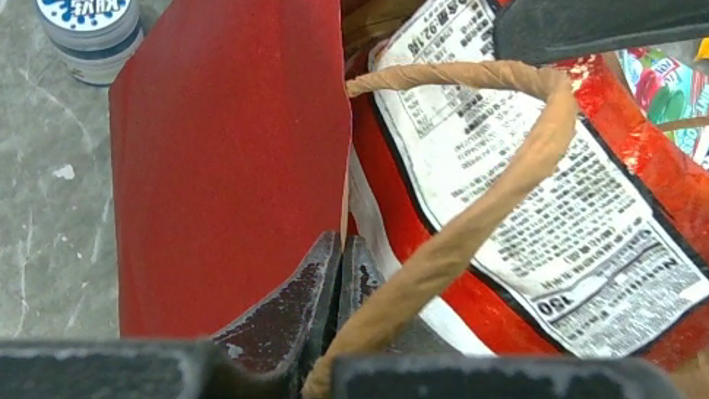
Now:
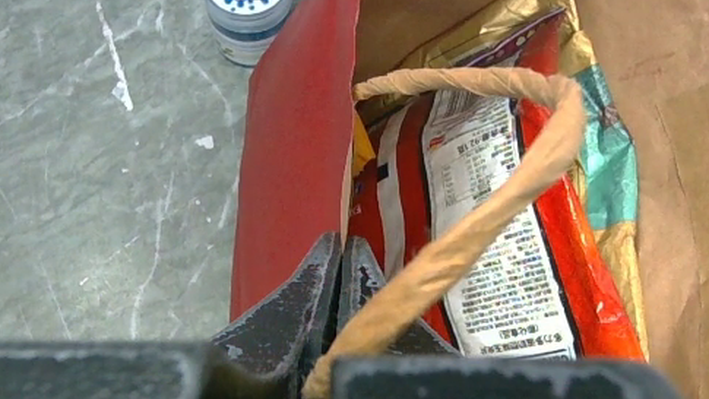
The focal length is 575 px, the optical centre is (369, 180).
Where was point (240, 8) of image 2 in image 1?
[81, 24]
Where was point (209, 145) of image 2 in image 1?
[70, 175]
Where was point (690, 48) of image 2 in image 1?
hidden
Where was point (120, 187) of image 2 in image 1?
out of view
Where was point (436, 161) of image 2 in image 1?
moved
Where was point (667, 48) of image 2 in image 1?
hidden
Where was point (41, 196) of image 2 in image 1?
out of view
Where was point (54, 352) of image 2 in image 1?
on the gripper
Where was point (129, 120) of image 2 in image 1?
out of view
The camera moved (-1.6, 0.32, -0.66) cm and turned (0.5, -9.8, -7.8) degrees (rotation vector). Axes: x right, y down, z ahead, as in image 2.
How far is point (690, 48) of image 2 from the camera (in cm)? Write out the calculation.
Match in image 1: hidden, so can't triangulate
Depth by eye ≈ 27.5 cm
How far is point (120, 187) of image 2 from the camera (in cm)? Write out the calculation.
Match in image 1: out of view, so can't triangulate
Depth by eye ≈ 42.4 cm
